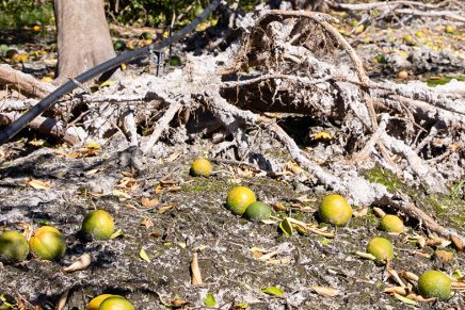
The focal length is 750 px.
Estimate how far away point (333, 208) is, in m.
3.20
